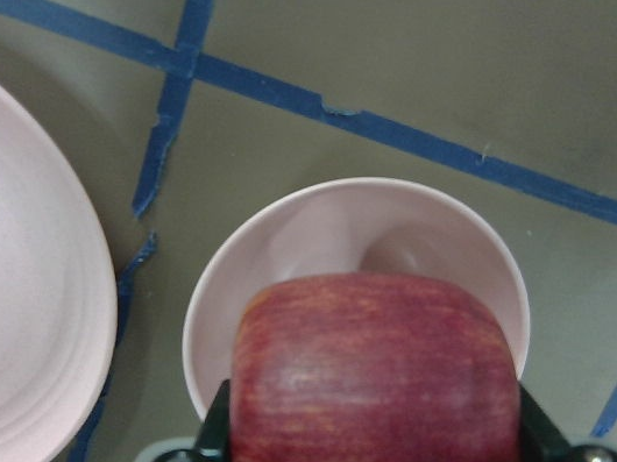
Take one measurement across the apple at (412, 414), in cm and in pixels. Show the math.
Actual size ≈ 6.5 cm
Opposite edges: (231, 414), (518, 414)
Size in the image = 518 − 231 = 287 px
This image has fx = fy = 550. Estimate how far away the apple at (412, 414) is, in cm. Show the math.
Depth = focal length × actual size ÷ size in the image = 550 × 6.5 ÷ 287 = 12.5 cm
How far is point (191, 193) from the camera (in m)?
0.219
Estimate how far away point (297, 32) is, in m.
0.205
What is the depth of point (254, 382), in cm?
12.0
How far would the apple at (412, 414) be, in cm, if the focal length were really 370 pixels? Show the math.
Depth = focal length × actual size ÷ size in the image = 370 × 6.5 ÷ 287 = 8.4 cm
